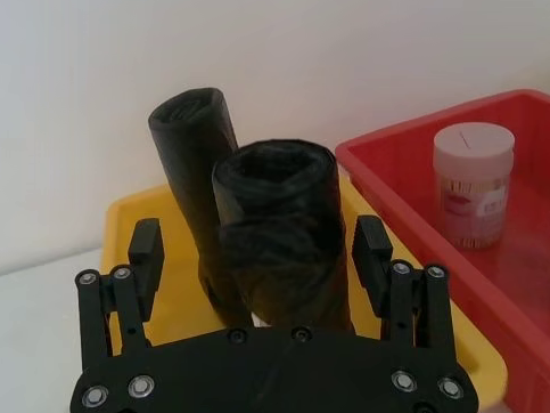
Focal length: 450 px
twin roll in view: Yes.
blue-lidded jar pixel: Not found.
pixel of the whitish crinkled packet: Not in frame.
the garbage bag @ <279, 216> distance from lens: 5.4 inches.
